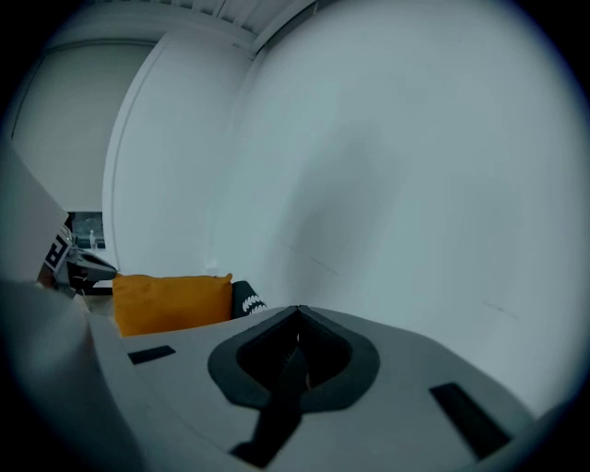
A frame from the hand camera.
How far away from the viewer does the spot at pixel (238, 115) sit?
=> 89.8 centimetres
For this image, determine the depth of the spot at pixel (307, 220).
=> 39.3 centimetres
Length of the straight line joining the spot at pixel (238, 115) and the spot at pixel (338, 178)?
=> 121.4 centimetres
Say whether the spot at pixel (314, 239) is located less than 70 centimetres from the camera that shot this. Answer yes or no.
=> yes
